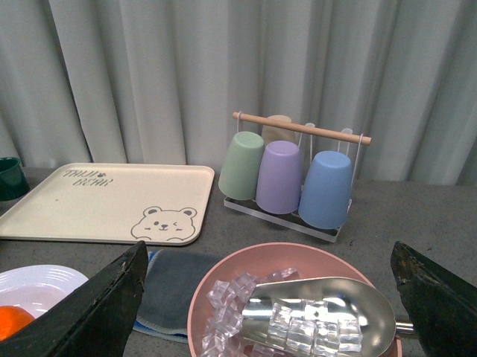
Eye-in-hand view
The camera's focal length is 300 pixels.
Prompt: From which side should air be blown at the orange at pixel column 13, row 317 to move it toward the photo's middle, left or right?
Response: left

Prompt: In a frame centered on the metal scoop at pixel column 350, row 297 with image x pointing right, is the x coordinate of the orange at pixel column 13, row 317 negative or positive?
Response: negative

